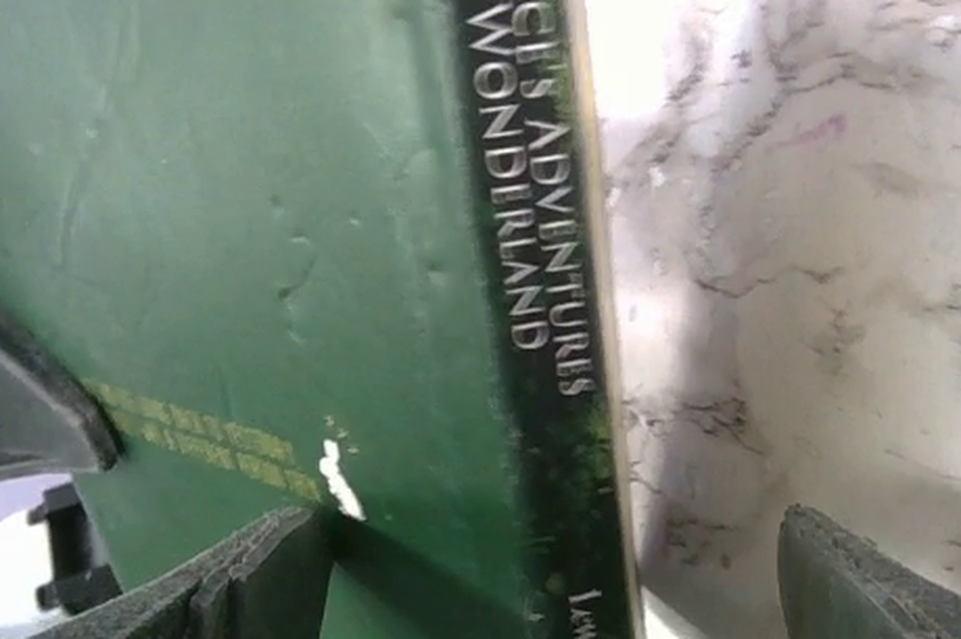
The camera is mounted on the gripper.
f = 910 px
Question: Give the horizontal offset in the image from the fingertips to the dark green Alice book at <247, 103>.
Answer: 1.4 in to the left.

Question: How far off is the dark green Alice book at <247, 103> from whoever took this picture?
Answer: 4.5 in.

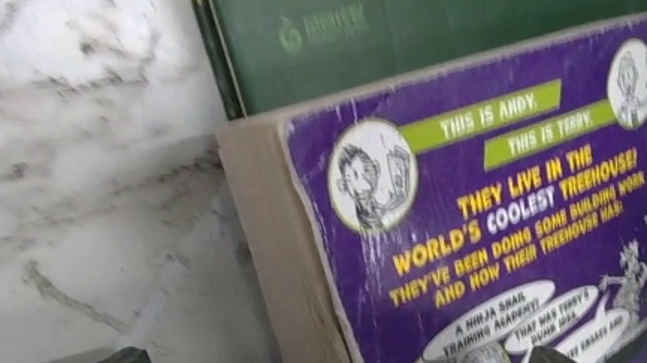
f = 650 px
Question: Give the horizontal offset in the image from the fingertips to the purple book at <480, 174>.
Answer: 1.3 in to the right.

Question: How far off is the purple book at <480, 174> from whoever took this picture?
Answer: 6.0 in.

